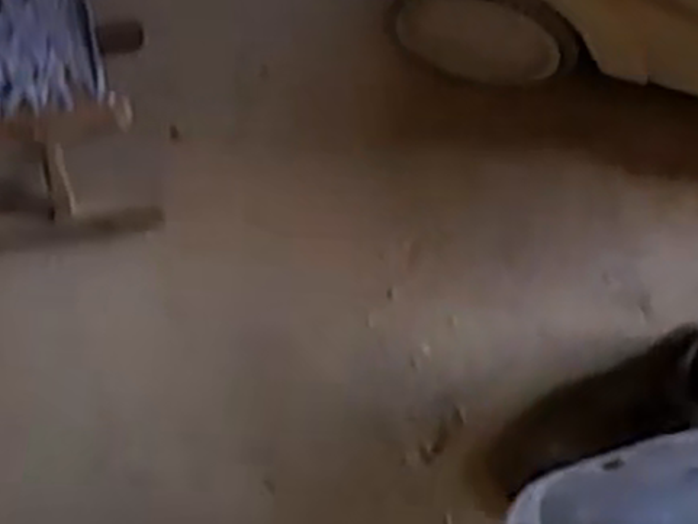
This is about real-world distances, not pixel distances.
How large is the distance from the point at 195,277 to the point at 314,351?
142mm

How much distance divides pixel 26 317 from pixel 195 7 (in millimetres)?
387

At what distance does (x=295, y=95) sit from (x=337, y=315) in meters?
0.25

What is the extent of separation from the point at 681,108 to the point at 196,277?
53.8 cm

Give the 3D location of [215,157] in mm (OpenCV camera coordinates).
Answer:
(-141, -111, 1177)

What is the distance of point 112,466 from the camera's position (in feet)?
3.51

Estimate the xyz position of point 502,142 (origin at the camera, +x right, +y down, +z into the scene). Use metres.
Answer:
(0.164, -0.127, 1.176)

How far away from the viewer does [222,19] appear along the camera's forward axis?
1.22 meters

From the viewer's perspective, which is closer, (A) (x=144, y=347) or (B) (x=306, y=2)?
(A) (x=144, y=347)

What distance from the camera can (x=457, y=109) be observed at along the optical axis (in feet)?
3.90

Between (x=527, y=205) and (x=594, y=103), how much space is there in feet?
0.43

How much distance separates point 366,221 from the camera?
1169mm

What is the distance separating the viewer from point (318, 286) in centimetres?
115.0

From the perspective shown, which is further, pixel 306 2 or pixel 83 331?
pixel 306 2

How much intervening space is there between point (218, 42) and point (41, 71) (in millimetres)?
296

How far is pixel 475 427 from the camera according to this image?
43.95 inches

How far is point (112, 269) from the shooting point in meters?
1.13

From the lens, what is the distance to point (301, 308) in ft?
3.75

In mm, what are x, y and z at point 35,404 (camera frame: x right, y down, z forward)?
(-295, 134, 1067)

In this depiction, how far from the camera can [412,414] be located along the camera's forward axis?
1118 mm
